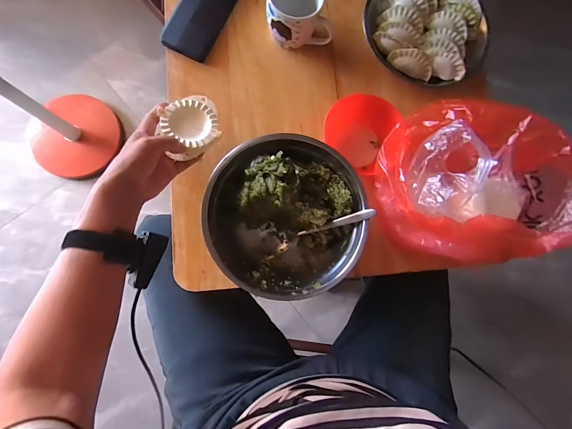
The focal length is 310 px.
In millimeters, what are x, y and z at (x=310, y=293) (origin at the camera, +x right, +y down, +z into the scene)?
(32, 104, 404)

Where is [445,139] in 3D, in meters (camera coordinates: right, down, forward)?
(0.191, -0.090, 0.367)

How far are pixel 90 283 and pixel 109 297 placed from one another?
2.5cm

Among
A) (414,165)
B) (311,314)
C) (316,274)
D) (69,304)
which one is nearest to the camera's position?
(69,304)

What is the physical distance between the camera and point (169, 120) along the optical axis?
42.8 centimetres

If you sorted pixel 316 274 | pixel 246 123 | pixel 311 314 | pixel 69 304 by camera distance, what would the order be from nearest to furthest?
pixel 69 304
pixel 316 274
pixel 246 123
pixel 311 314

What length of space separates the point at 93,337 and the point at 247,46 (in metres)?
0.48

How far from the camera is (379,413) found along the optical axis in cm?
29.9

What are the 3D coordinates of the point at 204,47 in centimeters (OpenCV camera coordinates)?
(-13.4, -27.3, 49.9)

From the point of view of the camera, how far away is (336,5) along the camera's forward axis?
21.83 inches

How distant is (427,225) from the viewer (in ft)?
1.23

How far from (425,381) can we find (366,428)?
190 mm

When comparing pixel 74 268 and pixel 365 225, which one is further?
pixel 365 225

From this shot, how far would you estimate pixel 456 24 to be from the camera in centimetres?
53.2

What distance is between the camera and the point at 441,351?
0.49 m

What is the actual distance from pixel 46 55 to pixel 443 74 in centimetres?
138.9

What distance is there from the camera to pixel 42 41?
1.16 metres

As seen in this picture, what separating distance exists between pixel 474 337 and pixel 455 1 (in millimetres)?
773

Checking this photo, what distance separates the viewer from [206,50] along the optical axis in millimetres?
501

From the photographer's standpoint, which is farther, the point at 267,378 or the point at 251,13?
the point at 251,13

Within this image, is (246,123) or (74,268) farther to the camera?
(246,123)

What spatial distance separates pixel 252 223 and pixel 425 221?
236 millimetres

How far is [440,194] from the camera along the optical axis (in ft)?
1.21
